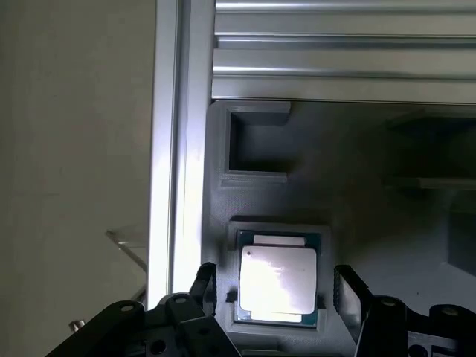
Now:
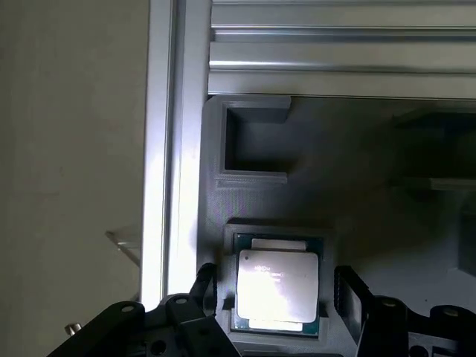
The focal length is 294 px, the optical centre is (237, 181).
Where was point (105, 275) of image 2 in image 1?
[106, 274]
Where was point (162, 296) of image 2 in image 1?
[167, 291]
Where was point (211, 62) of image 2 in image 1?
[215, 68]
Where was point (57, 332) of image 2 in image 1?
[59, 332]
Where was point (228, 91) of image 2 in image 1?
[231, 96]
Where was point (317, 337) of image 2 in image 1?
[315, 327]
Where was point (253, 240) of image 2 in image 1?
[255, 236]
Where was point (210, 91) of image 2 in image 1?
[213, 96]
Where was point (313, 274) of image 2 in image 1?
[311, 268]
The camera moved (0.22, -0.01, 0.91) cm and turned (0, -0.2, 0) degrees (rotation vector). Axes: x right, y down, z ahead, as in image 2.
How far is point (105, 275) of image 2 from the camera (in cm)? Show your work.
Same point in image 1: (106, 274)
Lens distortion: small
Corrected for the turn = (106, 274) rotated by (0, 0.2, 0) degrees = (107, 274)
Shift in x = 107 - 105 = 2 px, too small to triangulate
Depth by eye ≈ 100.7 cm
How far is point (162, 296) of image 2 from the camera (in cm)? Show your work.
Same point in image 1: (167, 291)
Lens distortion: small
Corrected for the turn = (167, 291) rotated by (0, 0.2, 0) degrees = (168, 291)
Shift in x = 168 - 162 = 6 px, too small to triangulate
Depth by eye ≈ 17.7 cm
